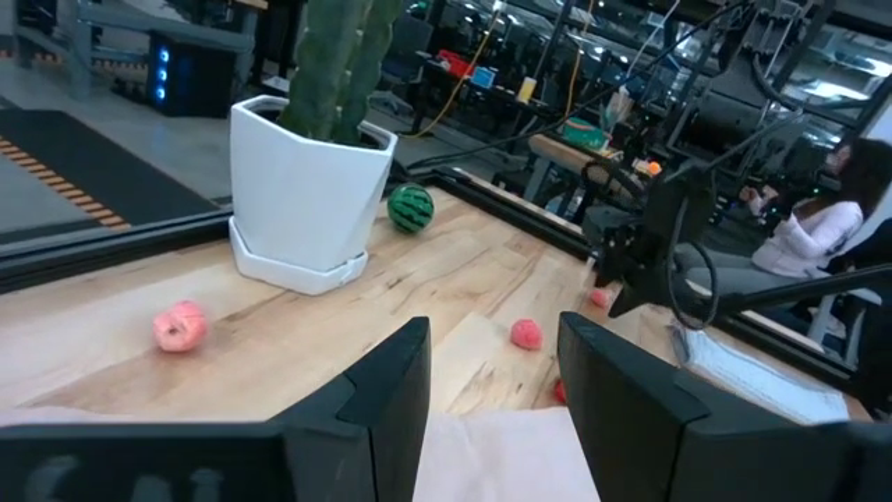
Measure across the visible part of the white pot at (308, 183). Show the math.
True span ≈ 12.4 cm
Edges: (231, 180), (374, 216)
Apparent span = √((374 - 231)² + (216 - 180)²) = 147 px
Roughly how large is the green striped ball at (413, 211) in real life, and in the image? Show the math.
True span ≈ 6.2 cm
Edges: (396, 188), (424, 226)
Apparent span = √((424 - 396)² + (226 - 188)²) = 47 px
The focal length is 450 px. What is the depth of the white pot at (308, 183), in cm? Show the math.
Distance from the camera = focal length · true span / apparent span = 450 · 12.4 / 147 = 38.0 cm
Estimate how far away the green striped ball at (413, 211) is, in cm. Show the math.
Distance from the camera = focal length · true span / apparent span = 450 · 6.2 / 47 = 59.4 cm
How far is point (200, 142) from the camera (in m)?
2.621
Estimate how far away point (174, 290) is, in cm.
34.8
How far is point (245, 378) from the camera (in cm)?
30.1
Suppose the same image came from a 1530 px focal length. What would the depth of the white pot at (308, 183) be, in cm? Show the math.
Distance from the camera = focal length · true span / apparent span = 1530 · 12.4 / 147 = 129.1 cm
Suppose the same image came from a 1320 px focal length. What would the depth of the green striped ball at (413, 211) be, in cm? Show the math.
Distance from the camera = focal length · true span / apparent span = 1320 · 6.2 / 47 = 174.1 cm
